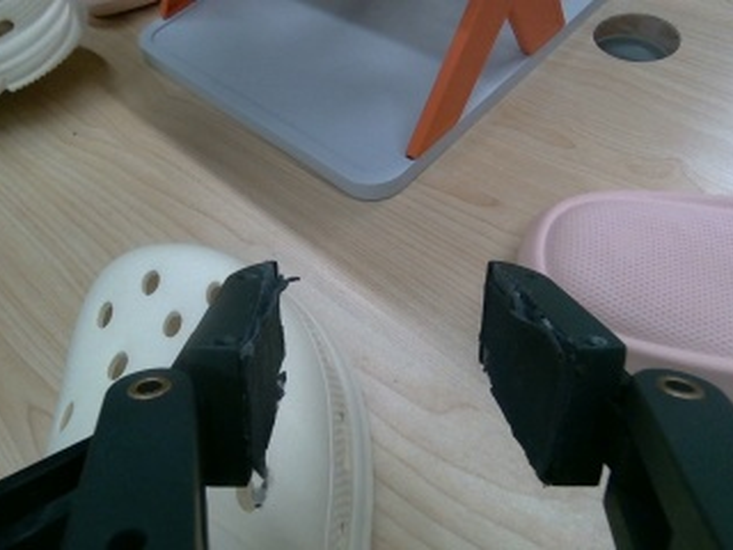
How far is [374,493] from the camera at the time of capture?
7.60 inches

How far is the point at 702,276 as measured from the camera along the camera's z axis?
0.20 metres

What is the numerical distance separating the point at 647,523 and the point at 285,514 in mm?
100

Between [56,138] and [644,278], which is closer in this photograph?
[644,278]

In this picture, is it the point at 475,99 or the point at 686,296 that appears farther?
the point at 475,99

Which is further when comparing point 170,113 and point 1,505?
point 170,113

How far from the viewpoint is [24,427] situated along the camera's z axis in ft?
0.71

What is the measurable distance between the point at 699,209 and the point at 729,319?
0.05 meters

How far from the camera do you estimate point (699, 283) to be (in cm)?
19.4

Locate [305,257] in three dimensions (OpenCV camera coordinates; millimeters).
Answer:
(-31, -9, 251)

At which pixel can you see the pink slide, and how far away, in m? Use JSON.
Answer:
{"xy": [695, 276], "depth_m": 0.195}

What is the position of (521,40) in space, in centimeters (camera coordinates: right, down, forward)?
(8.6, -13.2, 28.2)

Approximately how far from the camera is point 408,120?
0.918 feet

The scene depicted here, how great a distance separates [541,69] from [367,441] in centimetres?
24.7

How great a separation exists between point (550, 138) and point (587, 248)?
3.93 inches

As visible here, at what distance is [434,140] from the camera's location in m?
0.26

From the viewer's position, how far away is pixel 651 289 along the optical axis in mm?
192

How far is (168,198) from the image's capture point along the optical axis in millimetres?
280
